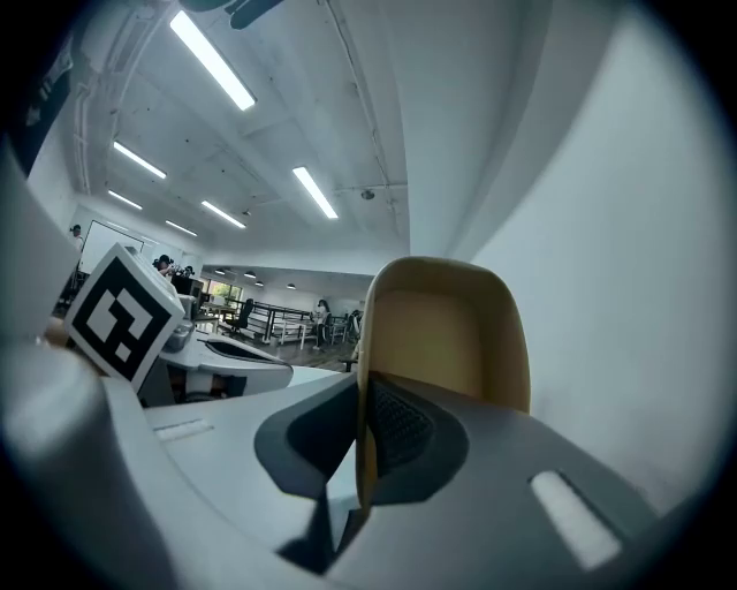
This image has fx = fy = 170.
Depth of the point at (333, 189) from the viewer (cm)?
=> 264.8cm
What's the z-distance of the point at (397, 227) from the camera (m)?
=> 3.490m
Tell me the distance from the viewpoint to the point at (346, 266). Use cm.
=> 404.7cm
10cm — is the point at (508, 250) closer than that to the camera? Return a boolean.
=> false
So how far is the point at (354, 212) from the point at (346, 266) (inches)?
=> 50.4in
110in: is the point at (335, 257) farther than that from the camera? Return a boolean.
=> true
